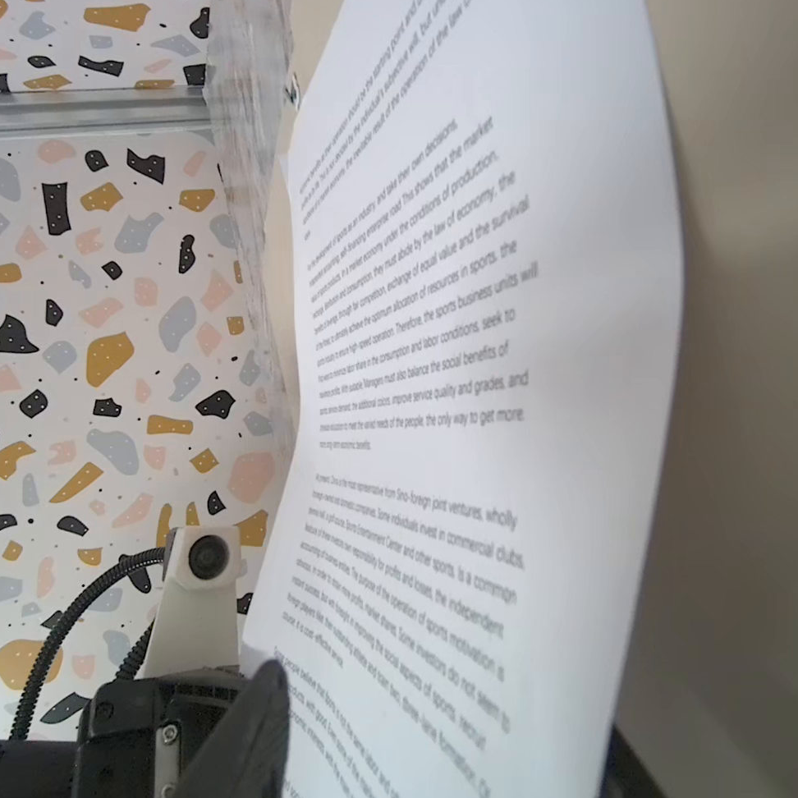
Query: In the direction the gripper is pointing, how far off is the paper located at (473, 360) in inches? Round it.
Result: roughly 2 inches
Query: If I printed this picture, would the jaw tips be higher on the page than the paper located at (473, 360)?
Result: no
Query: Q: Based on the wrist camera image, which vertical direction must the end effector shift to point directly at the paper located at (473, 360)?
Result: up
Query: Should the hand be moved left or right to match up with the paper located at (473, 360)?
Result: right
